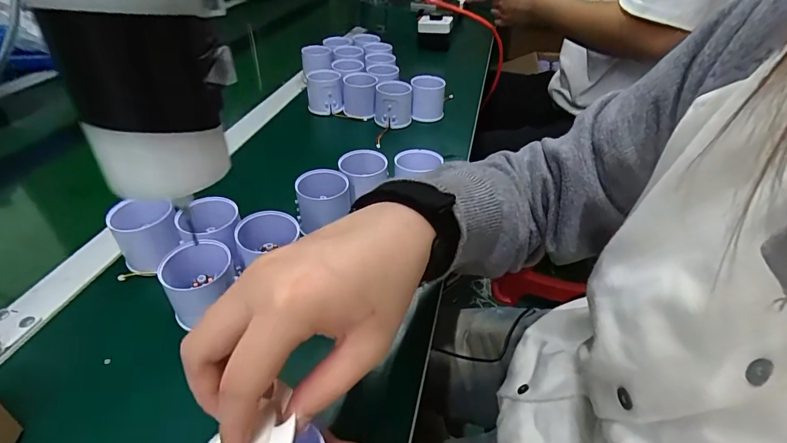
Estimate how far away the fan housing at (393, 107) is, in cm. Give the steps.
Edge pixels: (393, 80), (393, 129)
Actual size ≈ 7.3 cm
Size in pixels = 129 - 80 = 49 px
Focal length ≈ 410 px
Depth = focal length · actual size / size in pixels = 410 · 7.3 / 49 = 61.1 cm
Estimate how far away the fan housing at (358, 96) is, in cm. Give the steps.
Edge pixels: (363, 71), (363, 120)
Actual size ≈ 7.5 cm
Size in pixels = 120 - 71 = 49 px
Depth = focal length · actual size / size in pixels = 410 · 7.5 / 49 = 62.8 cm
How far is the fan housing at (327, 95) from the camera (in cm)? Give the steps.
Edge pixels: (324, 69), (324, 115)
Actual size ≈ 7.3 cm
Size in pixels = 115 - 69 = 46 px
Depth = focal length · actual size / size in pixels = 410 · 7.3 / 46 = 65.1 cm
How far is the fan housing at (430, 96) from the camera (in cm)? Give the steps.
Edge pixels: (427, 74), (427, 123)
Actual size ≈ 7.3 cm
Size in pixels = 123 - 74 = 49 px
Depth = focal length · actual size / size in pixels = 410 · 7.3 / 49 = 61.1 cm
